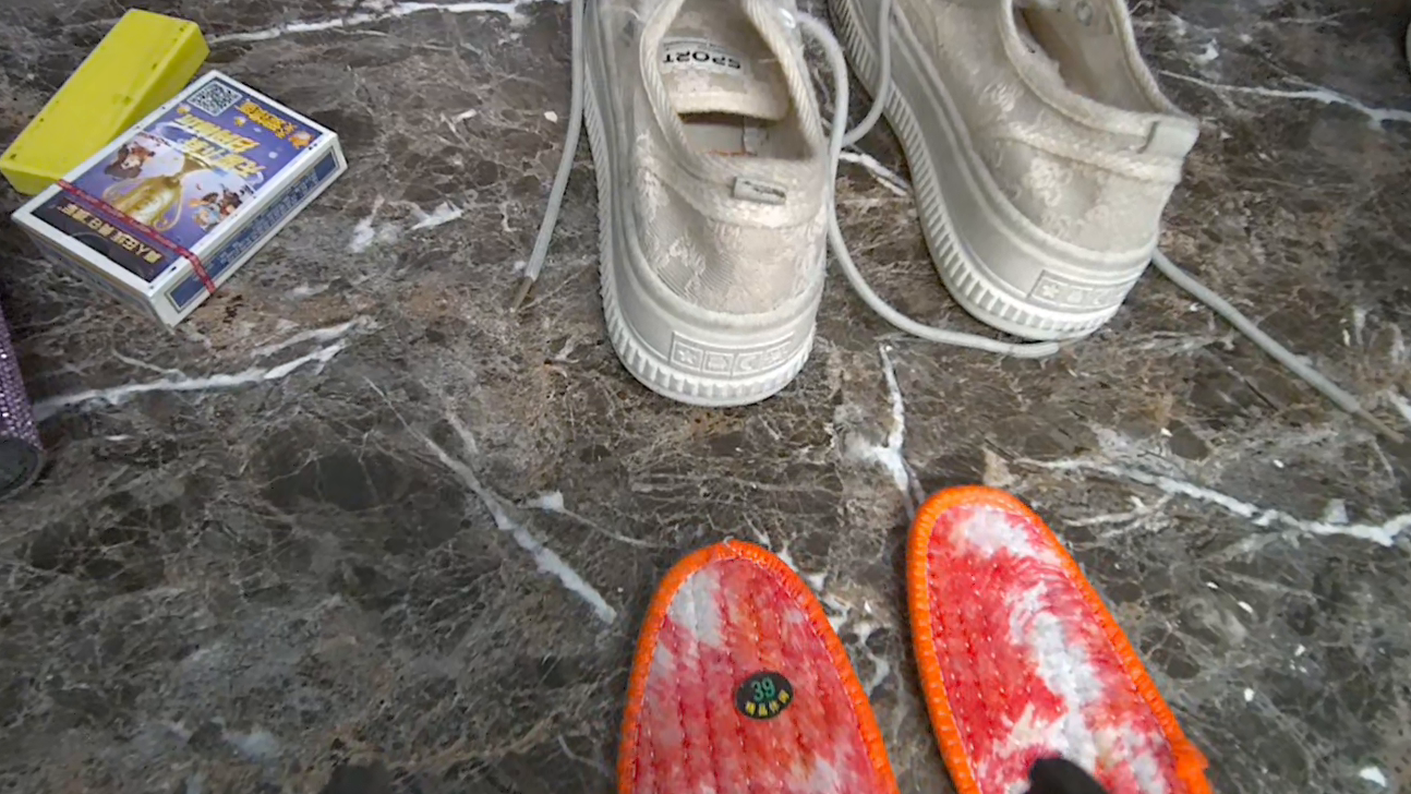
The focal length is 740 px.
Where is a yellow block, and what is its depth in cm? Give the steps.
Pixel: (142, 62)
Edge pixels: (27, 195), (181, 20)
Apparent span = √((181 − 27)² + (195 − 20)²) = 233 px
Actual span ≈ 9.2 cm
Distance from the camera = focal length × actual span ÷ apparent span = 740 × 9.2 ÷ 233 = 29.2 cm
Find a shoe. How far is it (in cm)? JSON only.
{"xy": [1044, 135], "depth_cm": 26.5}
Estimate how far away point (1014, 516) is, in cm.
25.3
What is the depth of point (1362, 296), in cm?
34.7
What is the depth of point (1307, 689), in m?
0.245
